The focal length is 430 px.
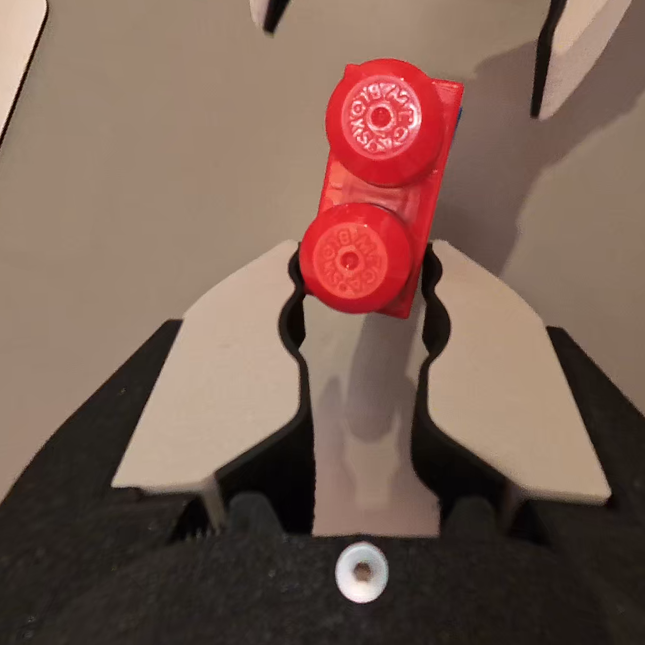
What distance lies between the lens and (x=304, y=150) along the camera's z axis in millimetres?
307

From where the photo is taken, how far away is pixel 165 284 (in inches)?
12.16

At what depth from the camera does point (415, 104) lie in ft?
0.285

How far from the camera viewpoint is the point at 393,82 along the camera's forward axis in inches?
3.42

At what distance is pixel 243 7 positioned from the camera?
323 millimetres

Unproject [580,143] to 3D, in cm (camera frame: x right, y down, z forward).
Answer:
(19.2, -13.3, 28.6)

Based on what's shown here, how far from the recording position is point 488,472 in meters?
0.065

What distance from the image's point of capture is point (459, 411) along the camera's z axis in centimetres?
7.3

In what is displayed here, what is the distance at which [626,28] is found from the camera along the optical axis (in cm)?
28.9

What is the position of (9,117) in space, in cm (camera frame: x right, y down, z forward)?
(-23.0, -15.6, 33.2)

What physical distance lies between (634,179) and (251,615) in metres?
0.355

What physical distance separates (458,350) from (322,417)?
0.213 metres

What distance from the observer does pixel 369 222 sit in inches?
3.77

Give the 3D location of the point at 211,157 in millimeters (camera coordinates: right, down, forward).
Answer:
(-80, -123, 314)
